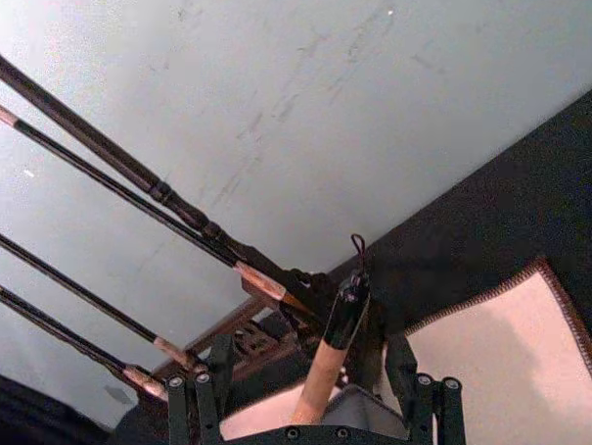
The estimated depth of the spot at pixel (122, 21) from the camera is 34.1 centimeters.
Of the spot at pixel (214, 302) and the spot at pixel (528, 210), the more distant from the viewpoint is the spot at pixel (214, 302).
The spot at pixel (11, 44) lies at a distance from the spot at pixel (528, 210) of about 48.6 centimeters.
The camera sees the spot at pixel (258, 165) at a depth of 40.5 centimeters.
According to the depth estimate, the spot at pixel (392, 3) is 29.4 centimeters from the camera.
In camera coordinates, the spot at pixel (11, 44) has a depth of 37.6 centimeters.
